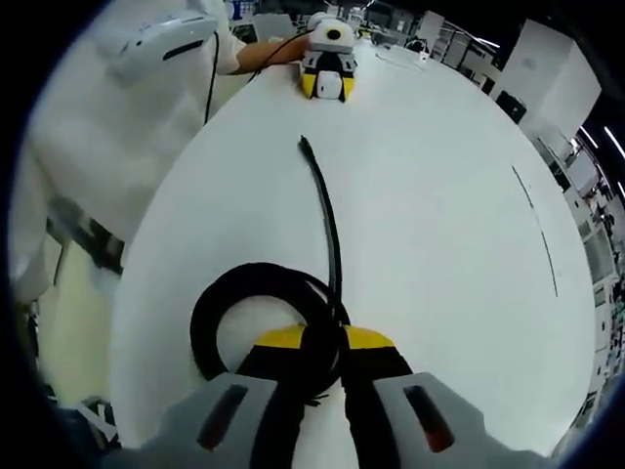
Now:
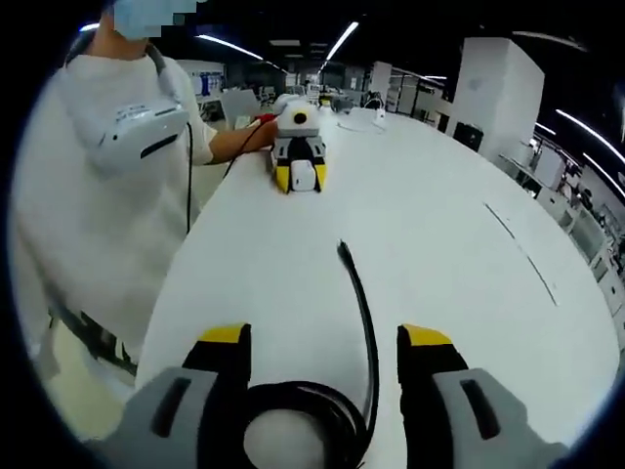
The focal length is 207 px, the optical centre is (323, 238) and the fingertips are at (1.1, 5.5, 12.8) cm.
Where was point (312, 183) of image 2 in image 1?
[337, 92]
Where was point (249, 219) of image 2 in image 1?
[268, 116]
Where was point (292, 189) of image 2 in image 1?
[316, 95]
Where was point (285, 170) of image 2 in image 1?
[312, 78]
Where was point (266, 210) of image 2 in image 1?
[286, 112]
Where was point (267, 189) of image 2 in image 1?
[291, 93]
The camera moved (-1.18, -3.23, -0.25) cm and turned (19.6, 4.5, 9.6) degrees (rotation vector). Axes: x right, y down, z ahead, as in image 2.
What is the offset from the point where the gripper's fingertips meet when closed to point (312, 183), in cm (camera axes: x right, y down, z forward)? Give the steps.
Match in image 1: (337, 92)
Lens distortion: too large to triangulate
Estimated depth ≈ 31.6 cm
Right of the camera ≈ -1.8 cm
Down from the camera ≈ -8.7 cm
From the fingertips = (right, down, depth) − fingertips = (-1.8, -8.7, 31.6) − (1.1, 5.5, 12.8) = (-2.9, -14.2, 18.8) cm
Would the fingertips close on that exact spot? no
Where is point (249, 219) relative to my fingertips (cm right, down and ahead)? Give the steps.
Match in image 1: (268, 116)
Lens distortion: too large to triangulate
Estimated depth ≈ 25.7 cm
Right of the camera ≈ -9.7 cm
Down from the camera ≈ -2.5 cm
From the fingertips = (right, down, depth) − fingertips = (-9.7, -2.5, 25.7) − (1.1, 5.5, 12.8) = (-10.8, -8.0, 12.9) cm
Would the fingertips close on that exact spot? no
